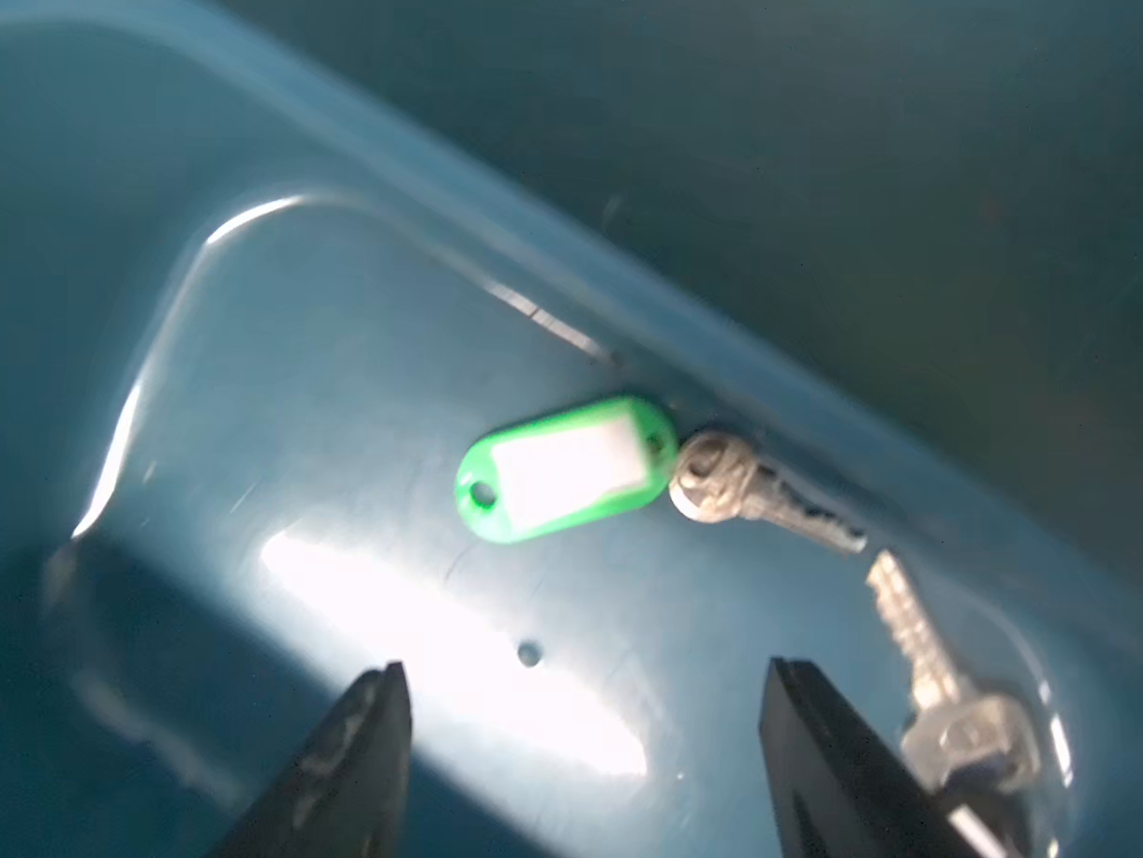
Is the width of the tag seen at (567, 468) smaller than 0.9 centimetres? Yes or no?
no

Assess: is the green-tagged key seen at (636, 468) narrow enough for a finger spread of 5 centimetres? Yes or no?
yes

